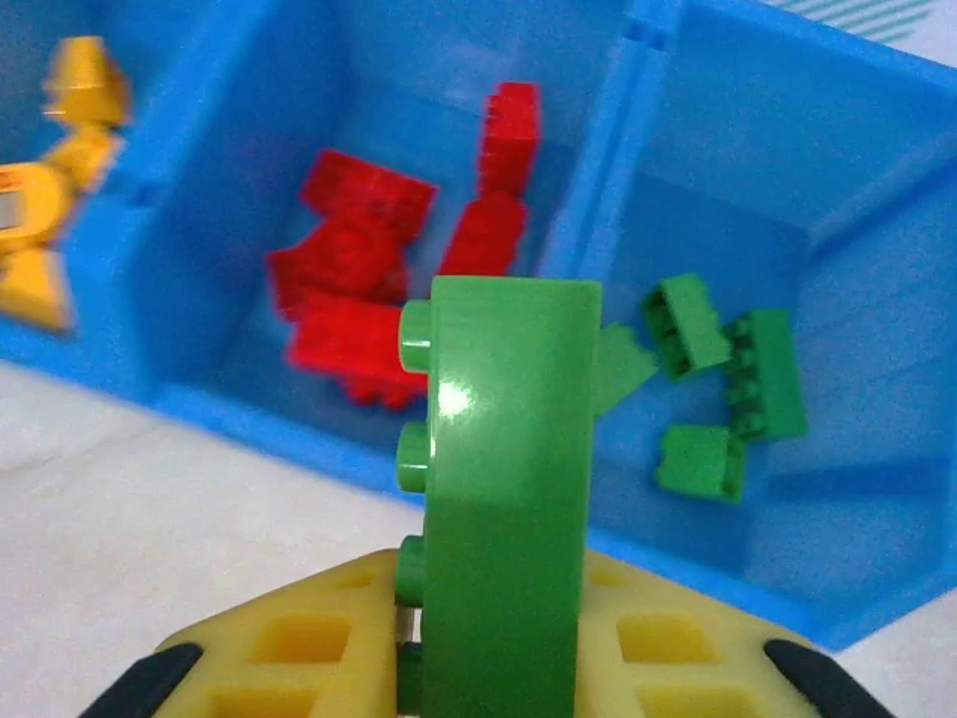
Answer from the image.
How wide does the hand have to open to take the small green plastic lego brick located at [682, 320]?
0.034 metres.
If you measured straight from the small green plastic lego brick located at [682, 320] to the blue bin located at [752, 148] with a ruler, what would you get?
0.101 metres.
